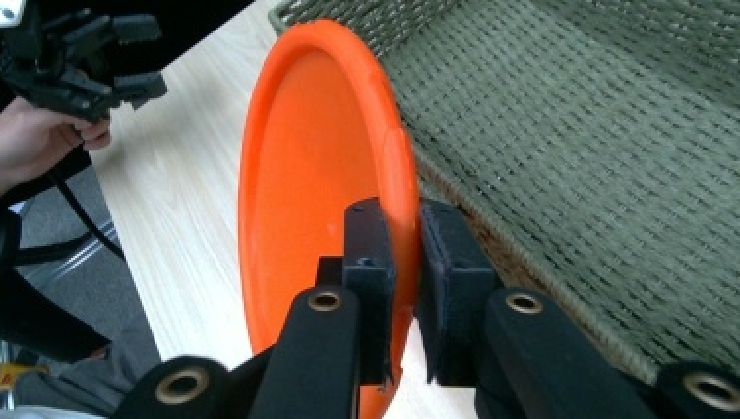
Report the depth value at the spot at pixel (x=99, y=384).
a: 30.5 centimeters b: 45.6 centimeters
b
How far is the spot at pixel (x=544, y=56) beyond the spot at pixel (x=644, y=164) as seen from the camera?
a: 6.8 centimeters b: 4.0 centimeters c: 11.4 centimeters
a
Does the spot at pixel (x=638, y=158) lie farther from the camera than the spot at pixel (x=99, y=368)?
a: Yes b: No
b
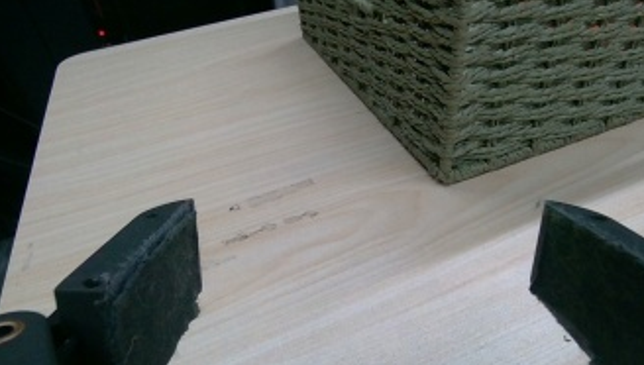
Report the depth value at the spot at pixel (x=307, y=48).
a: 430.1 centimeters b: 196.0 centimeters c: 40.7 centimeters d: 89.3 centimeters
c
How far is the spot at pixel (x=118, y=14) beyond the spot at pixel (x=631, y=318) as seen from the camera?
a: 221.8 centimeters b: 121.5 centimeters
b
Does the spot at pixel (x=523, y=212) lie farther from the camera than the spot at pixel (x=242, y=336)?
a: Yes b: No
a
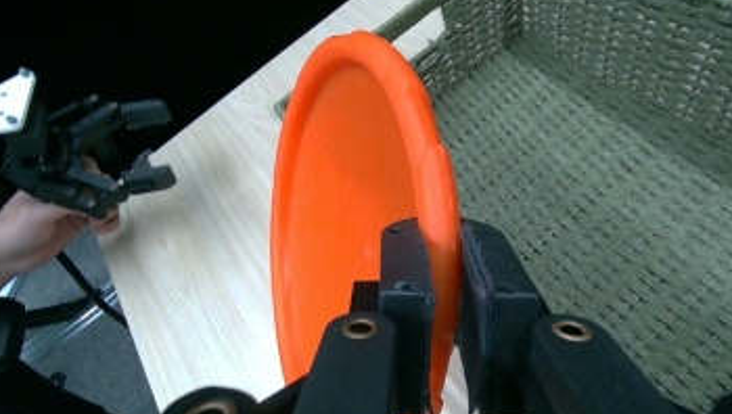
Report the depth value at the spot at pixel (x=337, y=176).
a: 21.0 centimeters b: 92.2 centimeters c: 10.0 centimeters d: 44.0 centimeters
a
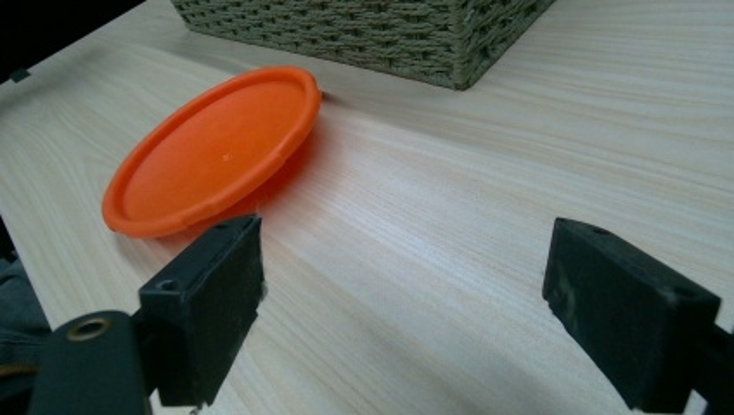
Report the depth value at the spot at pixel (x=646, y=113).
a: 33.8 centimeters b: 18.0 centimeters
b
